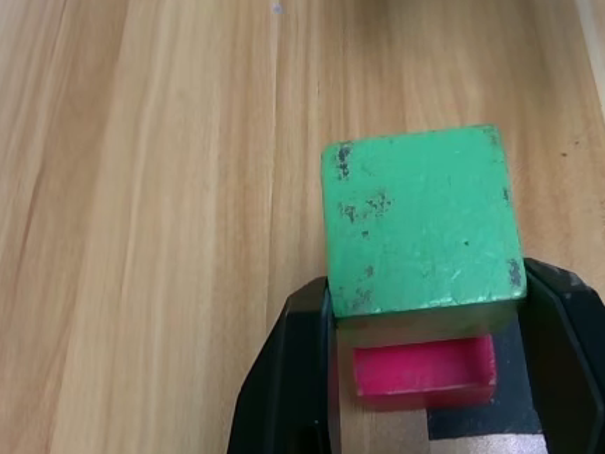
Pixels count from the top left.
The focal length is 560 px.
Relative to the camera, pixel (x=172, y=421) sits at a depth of 8 inches.
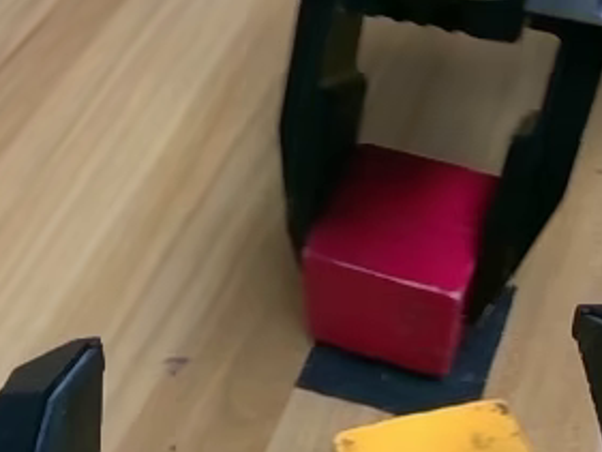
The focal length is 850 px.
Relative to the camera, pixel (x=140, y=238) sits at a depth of 11 inches.
